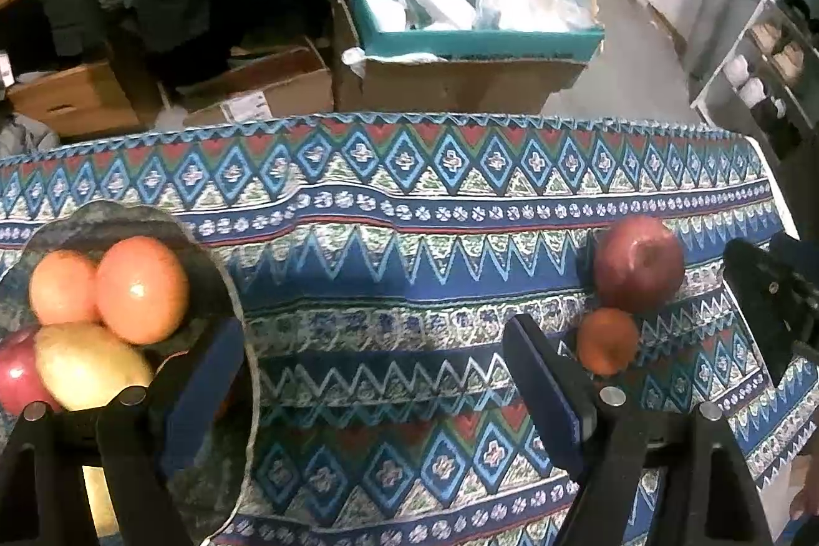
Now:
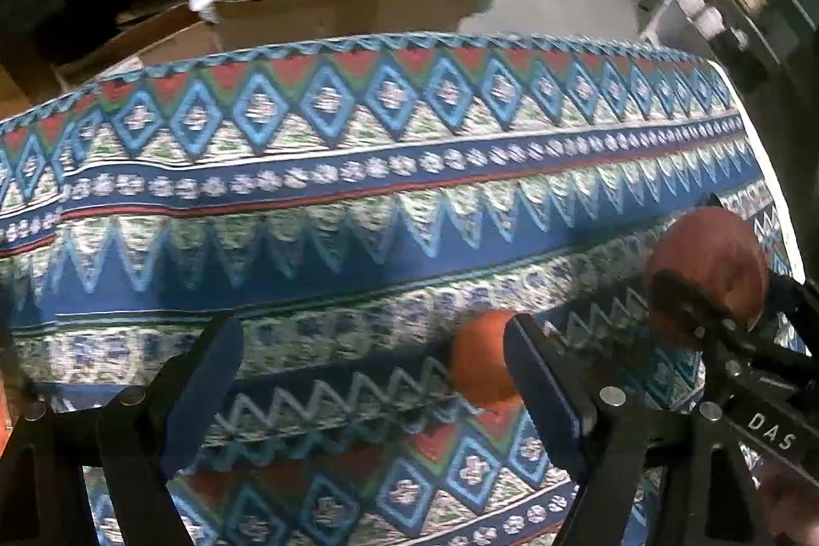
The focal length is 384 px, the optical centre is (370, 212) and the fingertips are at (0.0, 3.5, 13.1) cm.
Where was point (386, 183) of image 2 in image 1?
[533, 223]
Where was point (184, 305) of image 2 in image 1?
[407, 294]
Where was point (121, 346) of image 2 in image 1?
[358, 321]
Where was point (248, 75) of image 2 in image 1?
[441, 134]
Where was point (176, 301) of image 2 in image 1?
[401, 291]
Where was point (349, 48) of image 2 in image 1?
[507, 124]
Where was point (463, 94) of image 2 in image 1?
[580, 165]
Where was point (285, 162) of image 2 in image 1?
[471, 202]
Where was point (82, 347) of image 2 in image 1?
[323, 322]
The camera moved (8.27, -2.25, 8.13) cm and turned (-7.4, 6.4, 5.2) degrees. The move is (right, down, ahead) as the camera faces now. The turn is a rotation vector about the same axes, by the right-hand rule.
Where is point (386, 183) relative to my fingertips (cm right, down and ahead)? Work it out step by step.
Match in image 1: (533, 223)
Lens distortion: too large to triangulate
Estimated depth ~ 20.0 cm
Right of the camera = (x - centre x) * depth / focal length = (386 - 370) * 20.0 / 384 = 0.8 cm
Down from the camera = (y - centre y) * depth / focal length = (183 - 212) * 20.0 / 384 = -1.5 cm
Offset = (right, down, depth) - fingertips = (0.8, -1.5, 20.0) - (0.0, 3.5, 13.1) = (0.8, -5.0, 6.9) cm
Would the fingertips close on that exact spot? no
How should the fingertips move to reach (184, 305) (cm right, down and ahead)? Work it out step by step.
Match in image 1: (407, 294)
Lens distortion: too large to triangulate
Estimated depth ~ 15.3 cm
Right of the camera ~ -8.3 cm
Down from the camera ~ 4.1 cm
Offset = (right, down, depth) - fingertips = (-8.3, 4.1, 15.3) - (0.0, 3.5, 13.1) = (-8.3, 0.6, 2.2) cm
Would the fingertips close on that exact spot? no
